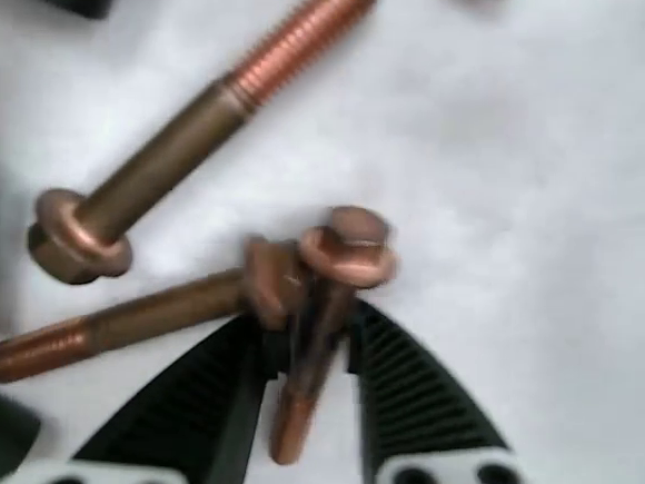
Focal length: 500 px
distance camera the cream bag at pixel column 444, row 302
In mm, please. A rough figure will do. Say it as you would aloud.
Can't see any cream bag
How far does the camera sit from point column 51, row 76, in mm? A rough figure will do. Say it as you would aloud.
One hundred three millimetres
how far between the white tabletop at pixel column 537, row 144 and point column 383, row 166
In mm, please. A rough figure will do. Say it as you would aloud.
Thirty-six millimetres
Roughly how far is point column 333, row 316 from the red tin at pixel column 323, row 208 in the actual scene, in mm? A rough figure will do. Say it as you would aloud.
Can't see any red tin
